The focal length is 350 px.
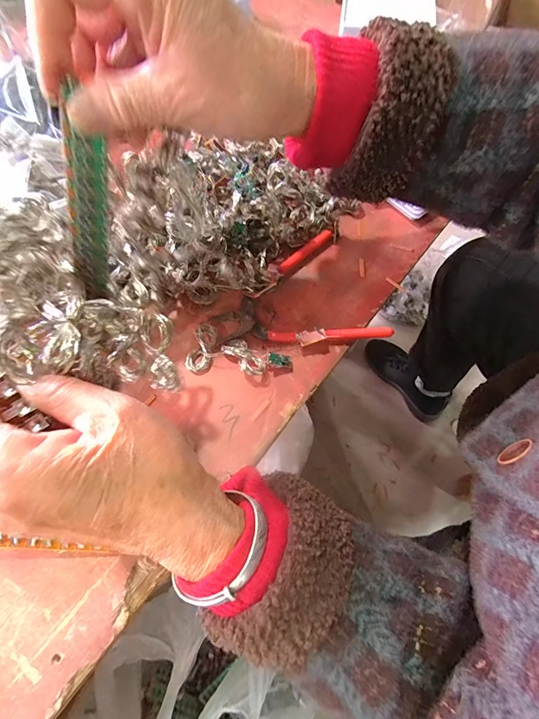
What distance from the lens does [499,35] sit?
200 millimetres

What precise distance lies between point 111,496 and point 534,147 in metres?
0.297

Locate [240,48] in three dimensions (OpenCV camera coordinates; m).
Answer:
(-0.013, -0.143, 0.165)

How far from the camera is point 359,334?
11.54 inches

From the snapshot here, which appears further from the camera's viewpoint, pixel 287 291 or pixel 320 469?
pixel 320 469

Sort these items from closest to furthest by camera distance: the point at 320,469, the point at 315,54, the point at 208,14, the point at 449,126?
1. the point at 208,14
2. the point at 315,54
3. the point at 449,126
4. the point at 320,469

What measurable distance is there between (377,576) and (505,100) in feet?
0.934

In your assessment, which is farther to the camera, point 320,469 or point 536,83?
point 320,469

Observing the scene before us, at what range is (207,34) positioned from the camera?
160 mm

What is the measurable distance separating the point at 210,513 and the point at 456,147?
252 mm

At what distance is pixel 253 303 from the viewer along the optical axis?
0.314 meters

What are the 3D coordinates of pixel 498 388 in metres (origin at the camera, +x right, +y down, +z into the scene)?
(0.284, 0.037, 0.422)

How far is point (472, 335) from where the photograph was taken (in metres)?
0.496

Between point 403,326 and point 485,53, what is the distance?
2.425 feet

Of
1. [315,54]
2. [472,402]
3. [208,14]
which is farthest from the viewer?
[472,402]

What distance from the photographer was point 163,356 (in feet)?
0.729

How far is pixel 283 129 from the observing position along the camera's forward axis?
0.193 metres

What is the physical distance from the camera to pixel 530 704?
0.138 meters

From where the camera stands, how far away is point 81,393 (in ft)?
0.517

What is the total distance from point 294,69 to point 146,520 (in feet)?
0.734

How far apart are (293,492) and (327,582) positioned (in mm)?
52

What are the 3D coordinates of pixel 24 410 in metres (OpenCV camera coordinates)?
(-0.112, 0.024, 0.161)

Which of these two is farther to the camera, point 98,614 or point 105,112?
point 98,614
